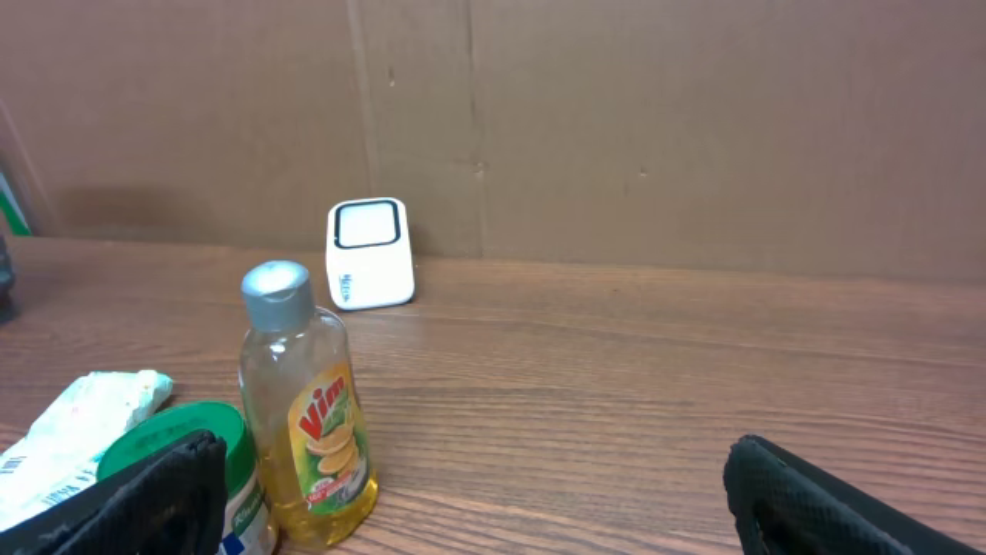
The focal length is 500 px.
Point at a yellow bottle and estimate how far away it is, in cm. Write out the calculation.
Location: (302, 410)
Edges: (247, 414), (355, 391)
Size in the image = sqrt((355 - 247)^2 + (414 - 391)^2) = 110 px
Real size: about 5.5 cm
Distance from the camera = focal length * real size / size in the image = 500 * 5.5 / 110 = 25.0 cm
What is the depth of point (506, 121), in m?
0.574
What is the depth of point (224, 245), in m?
0.748
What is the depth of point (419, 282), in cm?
59.8
